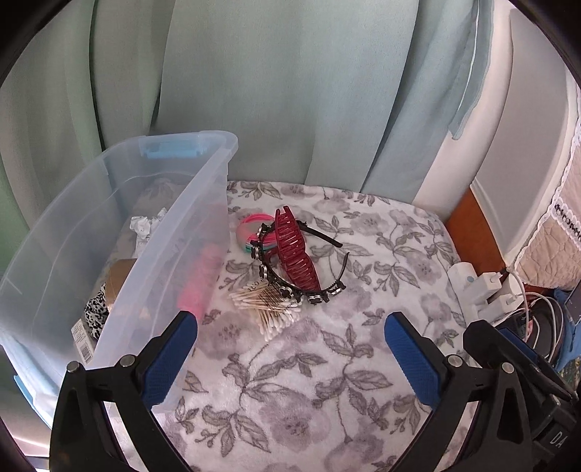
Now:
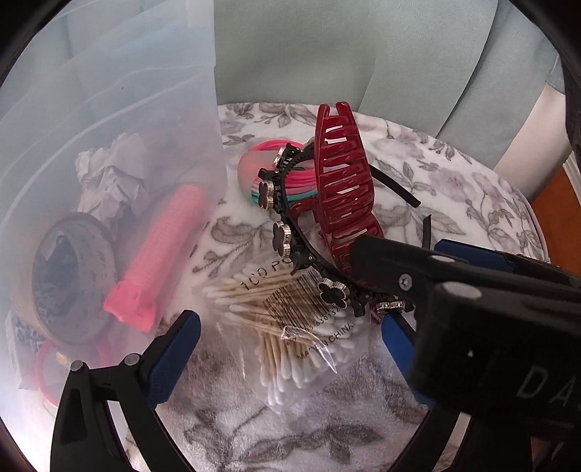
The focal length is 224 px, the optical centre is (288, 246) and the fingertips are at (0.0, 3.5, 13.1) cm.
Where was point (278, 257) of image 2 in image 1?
[261, 278]
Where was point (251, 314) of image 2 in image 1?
[252, 302]
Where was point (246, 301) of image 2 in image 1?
[249, 297]
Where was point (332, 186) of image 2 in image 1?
[284, 243]
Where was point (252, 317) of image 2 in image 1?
[253, 303]
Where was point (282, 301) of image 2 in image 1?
[266, 294]
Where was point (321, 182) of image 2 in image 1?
[278, 242]
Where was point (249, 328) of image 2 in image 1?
[252, 308]
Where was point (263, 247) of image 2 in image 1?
[254, 273]
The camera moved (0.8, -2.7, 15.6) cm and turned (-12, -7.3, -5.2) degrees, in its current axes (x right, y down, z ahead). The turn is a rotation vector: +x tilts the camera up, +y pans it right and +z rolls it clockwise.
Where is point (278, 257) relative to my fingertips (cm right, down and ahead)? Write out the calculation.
Match in image 1: (261, 278)
Lens distortion: small
With the camera's turn undone = (261, 278) rotated by (12, 7.3, 5.2) degrees = (289, 230)
Disparity in y = 230 - 257 = -27 px
Pixels from centre = 230 - 246 = -16 px
Depth = (focal length × move down - pixels from centre × move ahead) / disparity = (224 × (-2.7) - (-16) × 15.6) / (-27) = (-604.8 - (-249.6)) / (-27) = -355.2 / (-27) = 13.2 cm
Right of the camera = (x - centre x) × depth / focal length = (278 - 288) × 13.2 / 224 = -0.6 cm
Down from the camera = (y - centre y) × depth / focal length = (257 - 246) × 13.2 / 224 = 0.6 cm
Offset = (right, down, depth) - fingertips = (-0.6, 0.6, 13.2) - (0.0, 3.5, 13.1) = (-0.6, -2.9, 0.1) cm
If I closed now, would that point be between the fingertips? no
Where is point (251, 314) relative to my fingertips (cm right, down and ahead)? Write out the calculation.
Match in image 1: (252, 302)
Lens distortion: small
With the camera's turn undone = (252, 302) rotated by (12, 7.3, 5.2) degrees = (279, 252)
Disparity in y = 252 - 314 = -62 px
Pixels from centre = 252 - 246 = 6 px
Depth = (focal length × move down - pixels from centre × move ahead) / disparity = (224 × (-2.7) - 6 × 15.6) / (-62) = (-604.8 - 93.6) / (-62) = -698.4 / (-62) = 11.3 cm
Right of the camera ≈ -2.0 cm
Down from the camera ≈ 3.6 cm
Offset = (right, down, depth) - fingertips = (-2.0, 3.6, 11.3) - (0.0, 3.5, 13.1) = (-2.0, 0.1, -1.8) cm
If I closed now, would that point be between the fingertips? yes
